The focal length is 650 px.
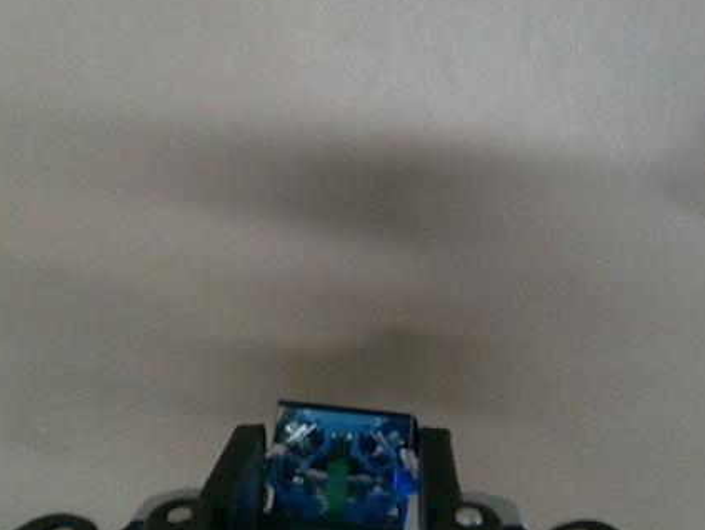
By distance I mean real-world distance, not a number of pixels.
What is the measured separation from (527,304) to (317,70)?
118 mm

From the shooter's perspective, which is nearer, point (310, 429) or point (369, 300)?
point (310, 429)

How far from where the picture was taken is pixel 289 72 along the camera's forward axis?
0.236 meters

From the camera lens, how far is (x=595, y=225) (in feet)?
0.771

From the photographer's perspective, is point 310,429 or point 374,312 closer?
point 310,429

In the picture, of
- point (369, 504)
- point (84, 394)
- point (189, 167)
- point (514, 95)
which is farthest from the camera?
point (84, 394)

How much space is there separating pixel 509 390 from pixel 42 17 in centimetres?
22.9

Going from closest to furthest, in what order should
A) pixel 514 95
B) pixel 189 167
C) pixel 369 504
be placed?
1. pixel 369 504
2. pixel 514 95
3. pixel 189 167

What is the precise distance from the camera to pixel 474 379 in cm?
25.6

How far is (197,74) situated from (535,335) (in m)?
0.163

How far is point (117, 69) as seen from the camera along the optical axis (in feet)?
0.802

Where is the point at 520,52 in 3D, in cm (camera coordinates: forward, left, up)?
(22.4, -6.0, 7.6)

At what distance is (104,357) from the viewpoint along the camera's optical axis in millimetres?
274

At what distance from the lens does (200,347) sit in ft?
0.878

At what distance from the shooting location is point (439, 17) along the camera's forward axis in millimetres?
225

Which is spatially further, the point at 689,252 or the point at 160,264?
the point at 160,264

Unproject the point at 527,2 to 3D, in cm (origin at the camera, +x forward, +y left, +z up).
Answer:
(21.9, -6.2, 9.3)

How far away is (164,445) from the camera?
11.04 inches

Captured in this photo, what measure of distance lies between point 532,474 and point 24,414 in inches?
8.49

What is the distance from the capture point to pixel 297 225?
0.250m

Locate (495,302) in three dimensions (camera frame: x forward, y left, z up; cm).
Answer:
(24.7, -5.5, -1.4)

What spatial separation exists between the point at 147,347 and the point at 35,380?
0.053m
